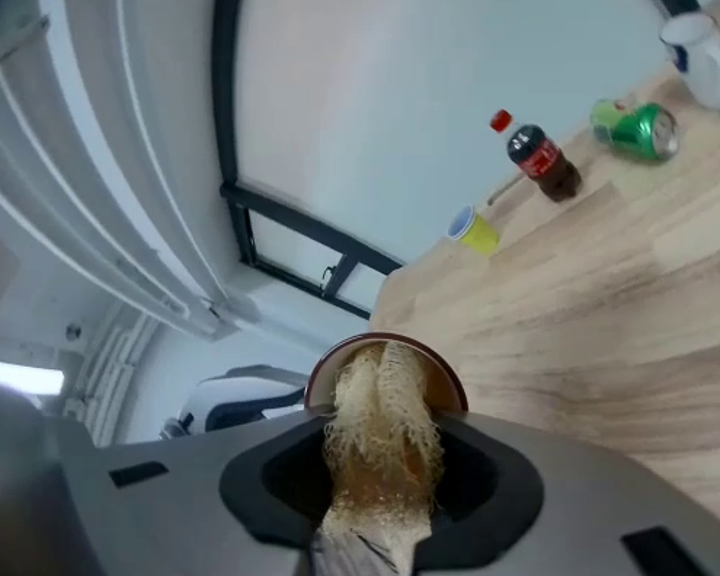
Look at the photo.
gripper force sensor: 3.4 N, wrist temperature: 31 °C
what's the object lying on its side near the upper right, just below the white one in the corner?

a green drink can

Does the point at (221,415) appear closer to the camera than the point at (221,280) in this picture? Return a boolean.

True

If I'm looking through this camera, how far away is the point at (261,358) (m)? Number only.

2.506

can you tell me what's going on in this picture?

a gripper is holding a stringy, straw-coloured bundle by a brown-rimmed round container, with a yellow cup, a cola bottle, a green can and a white jug or mug on a wooden table.

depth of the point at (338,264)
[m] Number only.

1.572

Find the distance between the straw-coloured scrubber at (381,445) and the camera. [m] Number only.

0.067

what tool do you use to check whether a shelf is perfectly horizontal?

a spirit level

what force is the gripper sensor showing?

3.4 N

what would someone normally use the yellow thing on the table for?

holding a drink

